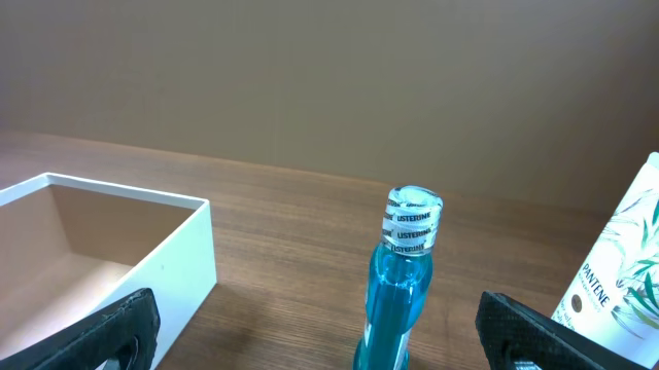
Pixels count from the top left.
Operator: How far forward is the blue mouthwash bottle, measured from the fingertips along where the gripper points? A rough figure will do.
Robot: 8 cm
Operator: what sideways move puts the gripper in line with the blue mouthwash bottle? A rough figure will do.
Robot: 4 cm right
